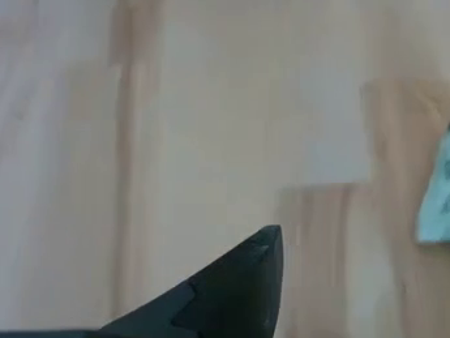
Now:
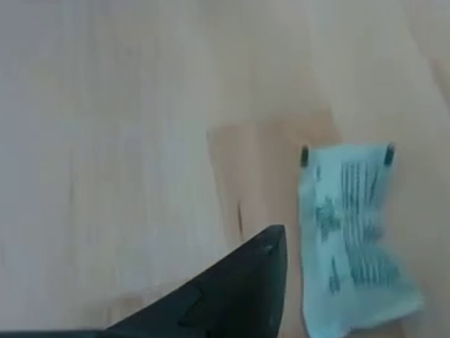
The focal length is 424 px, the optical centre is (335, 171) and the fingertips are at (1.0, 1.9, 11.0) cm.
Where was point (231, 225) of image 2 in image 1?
[375, 152]
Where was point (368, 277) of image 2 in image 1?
out of view
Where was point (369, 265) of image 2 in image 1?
out of view
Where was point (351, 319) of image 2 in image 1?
out of view
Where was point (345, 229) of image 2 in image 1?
out of view
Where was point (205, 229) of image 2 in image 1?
[356, 151]
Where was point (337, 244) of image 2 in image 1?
out of view
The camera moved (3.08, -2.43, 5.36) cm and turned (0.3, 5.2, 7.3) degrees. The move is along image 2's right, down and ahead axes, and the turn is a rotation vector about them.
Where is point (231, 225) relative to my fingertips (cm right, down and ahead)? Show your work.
Match in image 1: (375, 152)
Lens distortion: small
With the camera's turn undone = (375, 152) rotated by (-0.3, -5.2, -7.3) degrees = (334, 152)
Parallax in x = 334 − 231 = 103 px
Pixels from centre = 334 − 335 = -1 px
Depth = (focal length × move right − pixels from centre × move ahead) ÷ parallax = (424 × 3.08 − (-1) × 5.36) ÷ 103 = (1305.92 − (-5.36)) ÷ 103 = 1311.28 ÷ 103 = 12.7 cm
Right of the camera = (x − centre x) × depth ÷ focal length = (231 − 335) × 12.7 ÷ 424 = -3.1 cm
Down from the camera = (y − centre y) × depth ÷ focal length = (225 − 171) × 12.7 ÷ 424 = 1.6 cm
Offset = (right, down, depth) − fingertips = (-3.1, 1.6, 12.7) − (1.0, 1.9, 11.0) = (-4.1, -0.3, 1.7) cm
Would closing now pinch that exact spot? no
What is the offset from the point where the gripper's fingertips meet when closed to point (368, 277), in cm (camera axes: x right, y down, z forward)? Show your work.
Match in image 1: out of view, so can't triangulate
Depth ≈ 11.9 cm
Right of the camera = (x − centre x) × depth ÷ focal length = (368 − 335) × 11.9 ÷ 424 = 0.9 cm
Down from the camera = (y − centre y) × depth ÷ focal length = (277 − 171) × 11.9 ÷ 424 = 3.0 cm
Offset = (right, down, depth) − fingertips = (0.9, 3.0, 11.9) − (1.0, 1.9, 11.0) = (-0.1, 1.1, 0.9) cm
Would closing now pinch that exact spot? maybe
